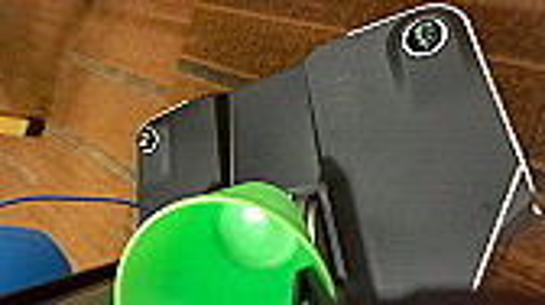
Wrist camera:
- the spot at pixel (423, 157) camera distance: 38 cm
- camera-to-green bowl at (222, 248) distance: 18 cm
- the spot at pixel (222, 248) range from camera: 18 cm
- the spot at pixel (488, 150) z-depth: 35 cm
